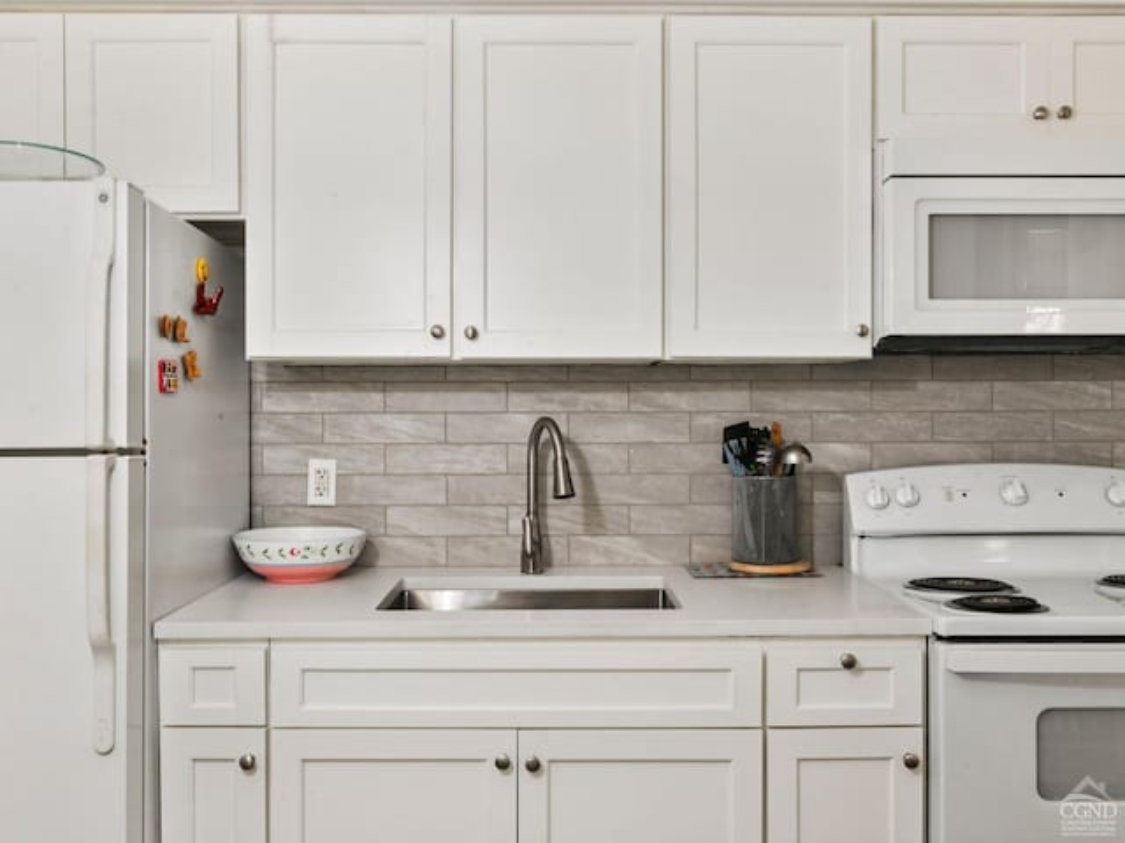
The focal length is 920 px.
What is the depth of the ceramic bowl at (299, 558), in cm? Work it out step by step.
Edge pixels: (233, 546), (365, 546)
Physical span ~ 30.6 cm
Apparent span = 365 - 233 = 132 px
Distance from the camera = focal length * physical span / apparent span = 920 * 30.6 / 132 = 213.3 cm
